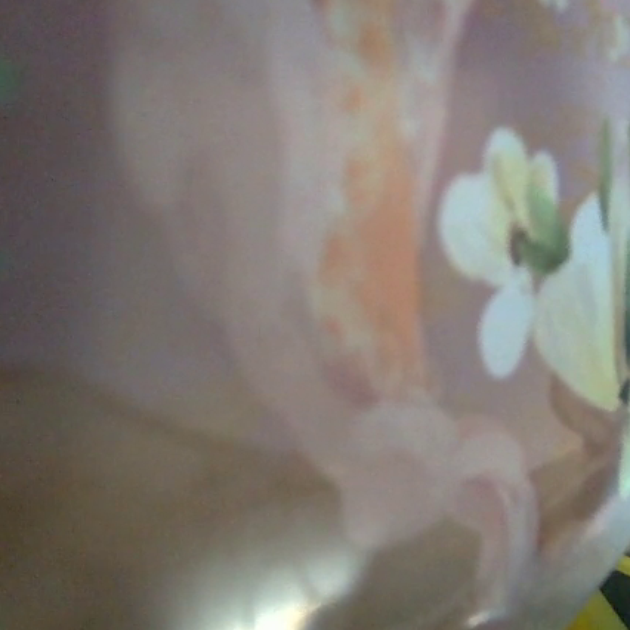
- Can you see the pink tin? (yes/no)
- yes
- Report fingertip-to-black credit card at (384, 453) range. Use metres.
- I don't see any black credit card in this image.
